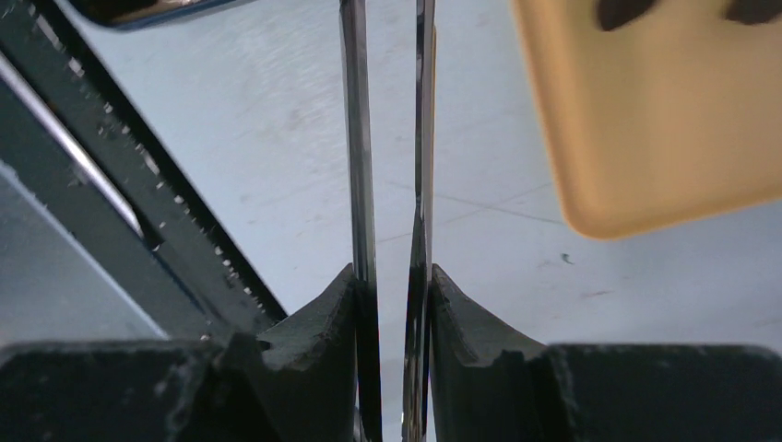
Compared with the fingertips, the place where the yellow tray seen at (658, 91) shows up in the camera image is higher.
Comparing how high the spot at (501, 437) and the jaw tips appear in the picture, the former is lower.
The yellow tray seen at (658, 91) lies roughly 21.0cm from the fingertips.
